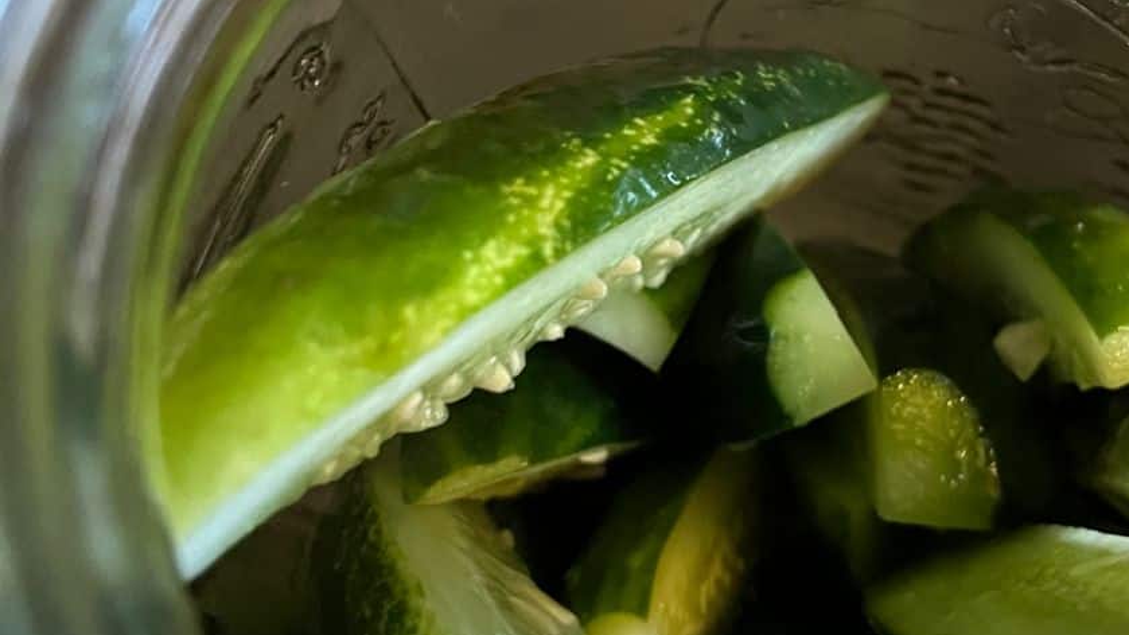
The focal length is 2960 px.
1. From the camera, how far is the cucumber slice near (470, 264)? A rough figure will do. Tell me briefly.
Approximately 9 in.
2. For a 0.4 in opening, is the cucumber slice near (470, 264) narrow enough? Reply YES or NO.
NO.
